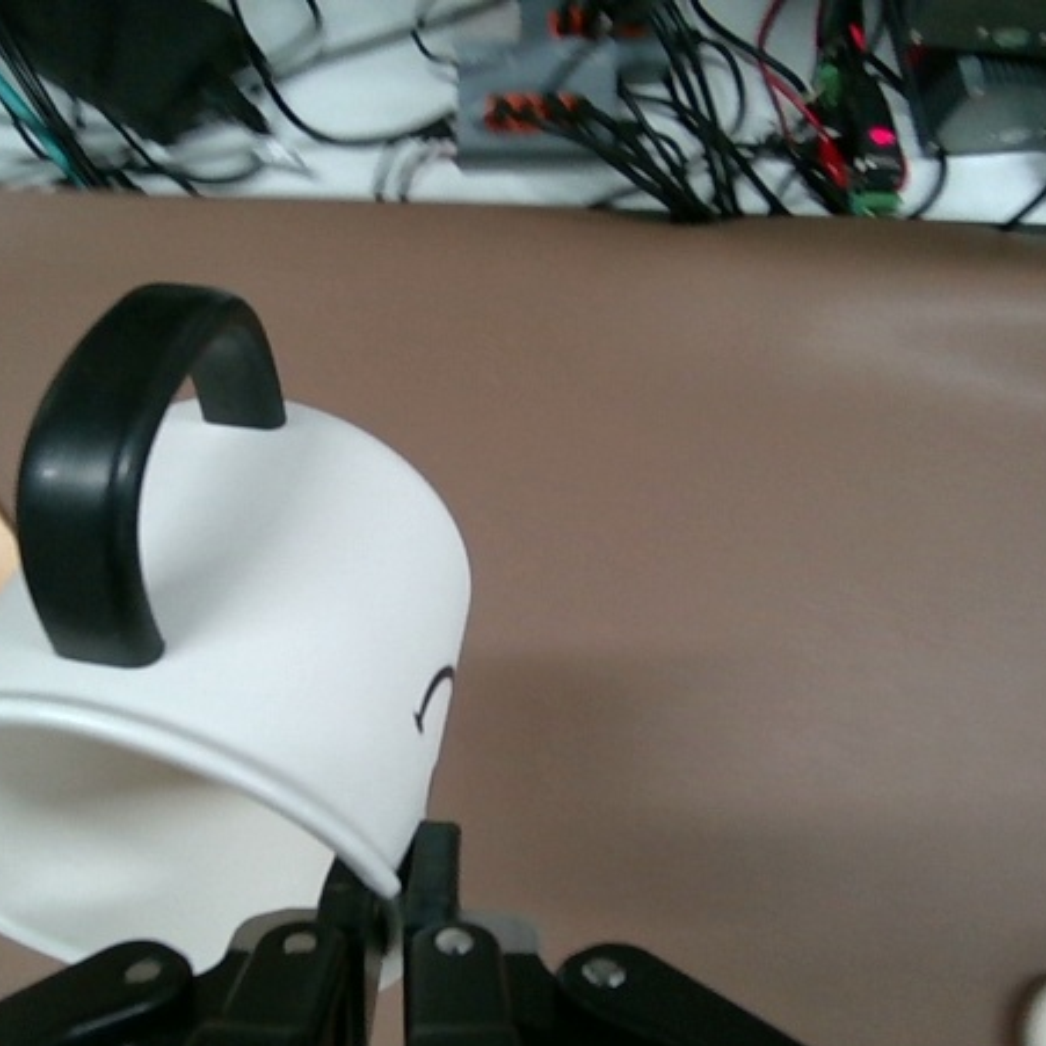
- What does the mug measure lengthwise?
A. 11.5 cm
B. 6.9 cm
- A.
